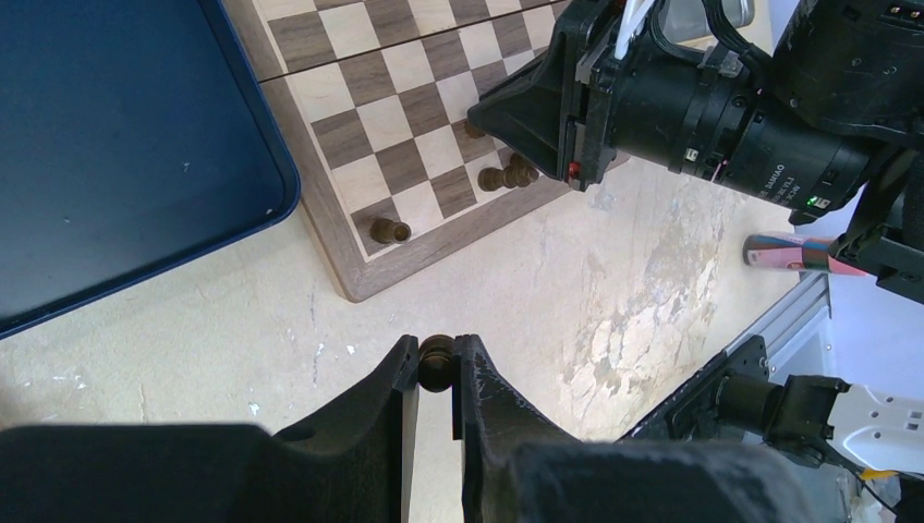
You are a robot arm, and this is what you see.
Would a 0.06 metres advance of the TCP along its approach vector fall short of the dark blue tray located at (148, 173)?
Yes
lateral offset of the dark blue tray from the gripper fingers, in metres?
0.17 metres to the left
